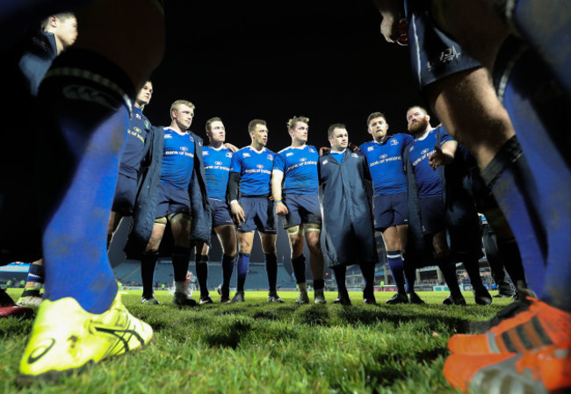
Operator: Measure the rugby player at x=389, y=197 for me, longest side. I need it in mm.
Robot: About 1875 millimetres, I think.
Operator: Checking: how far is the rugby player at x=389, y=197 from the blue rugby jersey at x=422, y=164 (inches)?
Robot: Roughly 17.0 inches.
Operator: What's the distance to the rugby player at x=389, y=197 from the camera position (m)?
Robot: The depth is 3.576 metres.
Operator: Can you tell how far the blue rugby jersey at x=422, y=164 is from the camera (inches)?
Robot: Somewhere near 133.9 inches.
